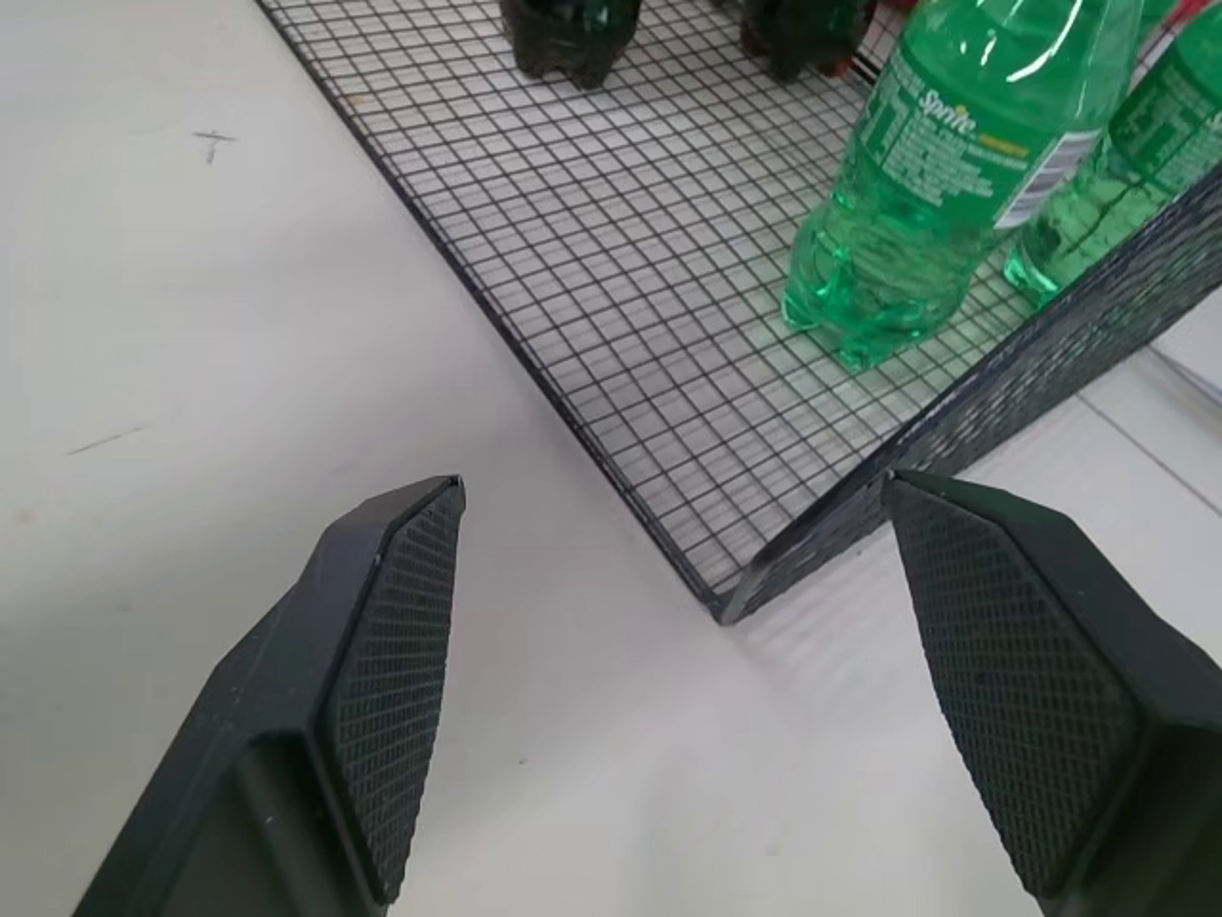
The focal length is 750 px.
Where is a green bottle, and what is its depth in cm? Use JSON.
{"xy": [955, 174], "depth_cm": 20.6}
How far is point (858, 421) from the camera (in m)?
0.272
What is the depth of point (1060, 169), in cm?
20.4
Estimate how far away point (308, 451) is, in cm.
21.8
